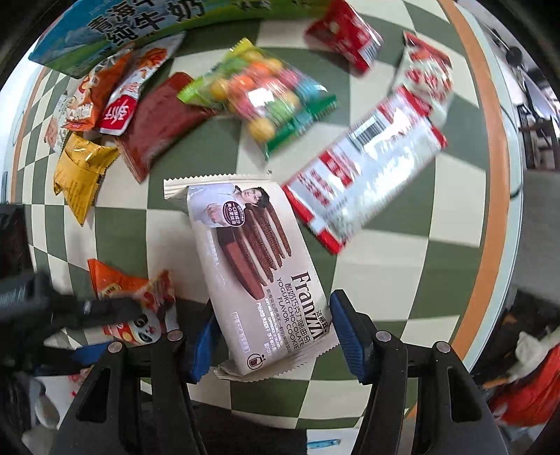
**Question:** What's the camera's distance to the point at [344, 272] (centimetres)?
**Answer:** around 13.2 cm

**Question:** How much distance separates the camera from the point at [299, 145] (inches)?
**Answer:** around 4.5 in

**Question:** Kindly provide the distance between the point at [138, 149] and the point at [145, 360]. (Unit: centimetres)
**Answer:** around 13.3 cm

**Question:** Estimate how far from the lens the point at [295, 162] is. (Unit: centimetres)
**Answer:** around 11.8 cm

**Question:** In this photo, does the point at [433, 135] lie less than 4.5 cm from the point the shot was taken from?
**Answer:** no

